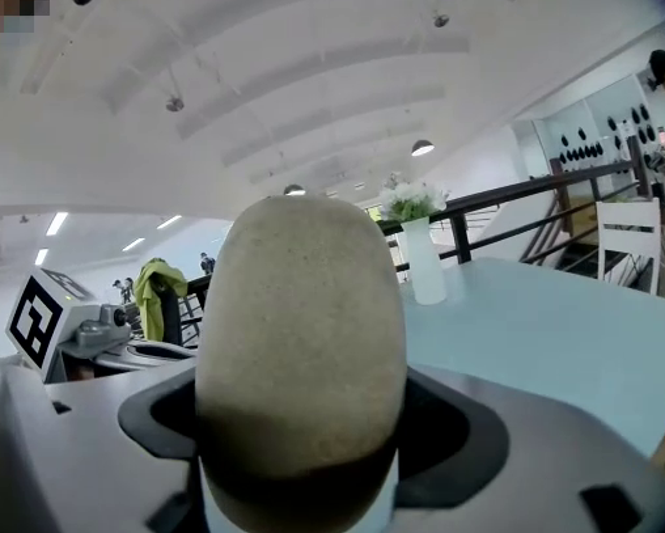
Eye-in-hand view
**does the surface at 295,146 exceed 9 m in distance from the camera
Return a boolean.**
False

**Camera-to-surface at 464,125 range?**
Approximately 3.22 m.

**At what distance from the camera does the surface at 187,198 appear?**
Approximately 2.84 m.

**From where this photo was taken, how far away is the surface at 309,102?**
Approximately 2.96 m.

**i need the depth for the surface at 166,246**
Approximately 4.59 m.

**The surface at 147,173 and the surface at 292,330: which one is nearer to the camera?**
The surface at 292,330.

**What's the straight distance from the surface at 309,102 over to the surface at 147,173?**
Approximately 2.97 m.

